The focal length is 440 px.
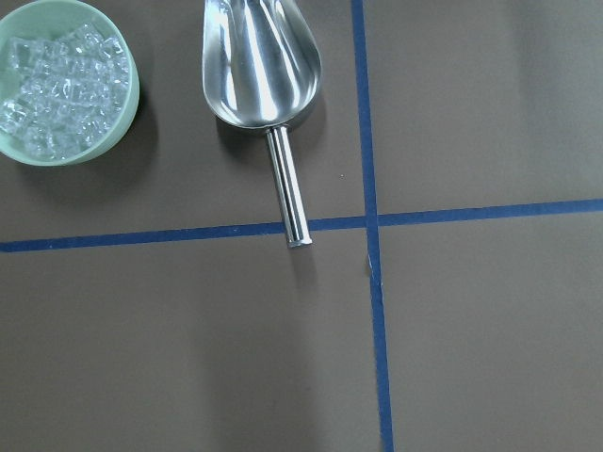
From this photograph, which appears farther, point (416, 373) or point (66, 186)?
point (66, 186)

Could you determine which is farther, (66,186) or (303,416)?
(66,186)

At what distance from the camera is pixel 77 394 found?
1.257 ft

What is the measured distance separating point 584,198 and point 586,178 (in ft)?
0.054

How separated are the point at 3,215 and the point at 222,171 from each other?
0.683 feet

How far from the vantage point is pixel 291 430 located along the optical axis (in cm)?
36.7

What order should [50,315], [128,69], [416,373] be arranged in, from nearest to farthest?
[128,69]
[416,373]
[50,315]

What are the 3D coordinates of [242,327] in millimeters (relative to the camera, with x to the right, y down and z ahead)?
(-52, 89, 375)

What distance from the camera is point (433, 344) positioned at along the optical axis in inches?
14.25

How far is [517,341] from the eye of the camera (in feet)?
1.171

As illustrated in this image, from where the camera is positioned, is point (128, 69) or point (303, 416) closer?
point (128, 69)

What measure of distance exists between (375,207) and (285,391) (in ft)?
0.571

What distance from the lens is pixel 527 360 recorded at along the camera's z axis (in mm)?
355

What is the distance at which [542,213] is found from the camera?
0.361 meters

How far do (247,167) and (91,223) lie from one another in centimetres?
15.0

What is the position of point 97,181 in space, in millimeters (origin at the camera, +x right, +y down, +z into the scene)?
(-185, -39, 394)

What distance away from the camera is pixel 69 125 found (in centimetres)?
35.6

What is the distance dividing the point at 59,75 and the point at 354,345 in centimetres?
33.4

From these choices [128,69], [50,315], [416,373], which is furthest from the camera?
[50,315]

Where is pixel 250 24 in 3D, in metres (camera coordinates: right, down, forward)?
(-0.044, -0.168, 0.364)

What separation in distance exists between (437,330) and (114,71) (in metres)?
0.342

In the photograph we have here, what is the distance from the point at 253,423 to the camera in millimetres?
370

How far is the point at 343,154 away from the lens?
0.377 meters
